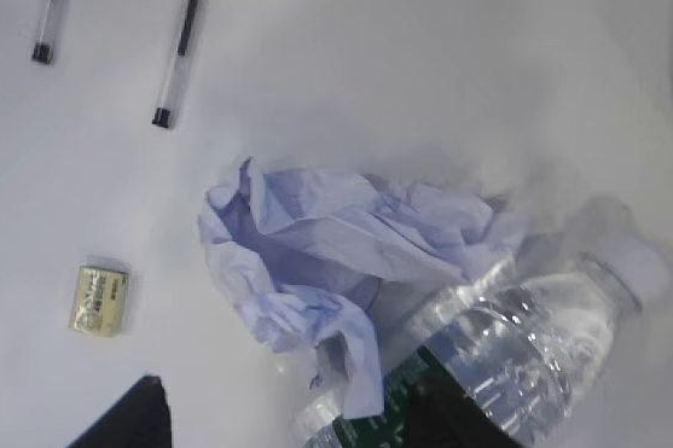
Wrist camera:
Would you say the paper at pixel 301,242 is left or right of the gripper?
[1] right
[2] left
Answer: [1]
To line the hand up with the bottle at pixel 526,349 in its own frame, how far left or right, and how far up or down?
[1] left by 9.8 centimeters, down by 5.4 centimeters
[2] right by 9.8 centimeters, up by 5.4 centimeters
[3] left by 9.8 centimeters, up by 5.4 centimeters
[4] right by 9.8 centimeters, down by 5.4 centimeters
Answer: [4]
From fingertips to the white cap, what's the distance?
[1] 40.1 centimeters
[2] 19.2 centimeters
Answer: [2]
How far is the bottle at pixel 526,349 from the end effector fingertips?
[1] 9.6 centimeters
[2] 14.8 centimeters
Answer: [2]
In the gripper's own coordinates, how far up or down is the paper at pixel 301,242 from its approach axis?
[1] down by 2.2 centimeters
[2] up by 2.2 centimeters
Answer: [1]
